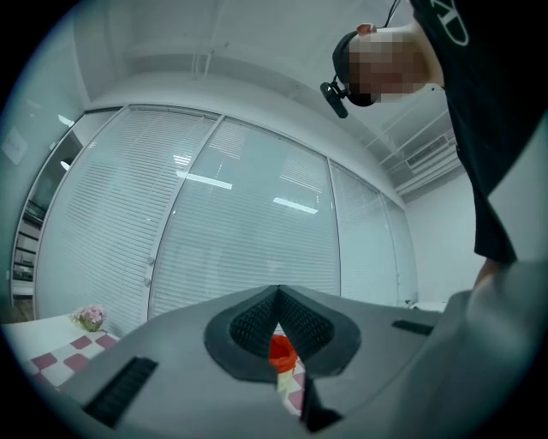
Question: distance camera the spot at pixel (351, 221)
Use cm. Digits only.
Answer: 107.6

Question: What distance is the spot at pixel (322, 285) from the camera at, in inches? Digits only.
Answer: 29.2

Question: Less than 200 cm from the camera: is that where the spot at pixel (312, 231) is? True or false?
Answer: true

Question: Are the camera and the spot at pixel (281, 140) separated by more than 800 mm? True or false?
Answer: true

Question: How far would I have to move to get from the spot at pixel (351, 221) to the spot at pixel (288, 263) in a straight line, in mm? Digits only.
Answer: 750

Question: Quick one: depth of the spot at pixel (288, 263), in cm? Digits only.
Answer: 71.0

